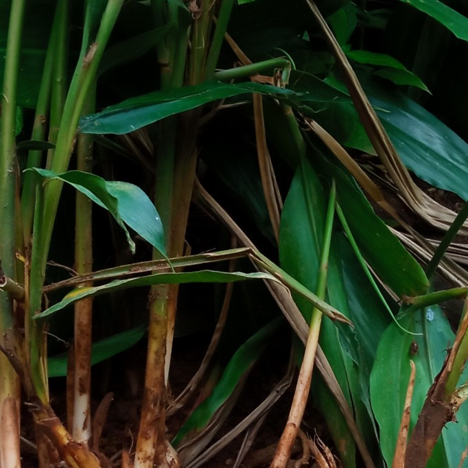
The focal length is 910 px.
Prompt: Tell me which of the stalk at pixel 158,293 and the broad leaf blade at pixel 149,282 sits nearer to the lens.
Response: Comparing the stalk at pixel 158,293 and the broad leaf blade at pixel 149,282, the smaller distance from the camera belongs to the broad leaf blade.

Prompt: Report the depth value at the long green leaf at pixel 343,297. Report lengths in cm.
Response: The camera sees the long green leaf at pixel 343,297 at a depth of 71.3 centimeters.

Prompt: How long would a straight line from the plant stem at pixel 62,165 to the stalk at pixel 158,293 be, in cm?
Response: The estimated distance from the stalk at pixel 158,293 to the plant stem at pixel 62,165 is 11.8 centimeters.

